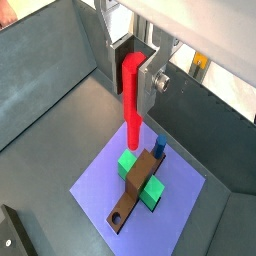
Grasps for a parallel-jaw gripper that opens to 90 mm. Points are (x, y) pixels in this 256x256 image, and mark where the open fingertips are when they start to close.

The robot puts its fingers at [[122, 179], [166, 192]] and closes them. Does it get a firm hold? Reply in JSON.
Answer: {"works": true}

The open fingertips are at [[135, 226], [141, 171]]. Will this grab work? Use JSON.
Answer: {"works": false, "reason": "finger_hits_object"}

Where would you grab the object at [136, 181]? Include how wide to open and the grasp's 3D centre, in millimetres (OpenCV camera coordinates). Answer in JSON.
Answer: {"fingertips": [[120, 178], [141, 201]], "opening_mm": 53, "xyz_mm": [11, 93, 312]}

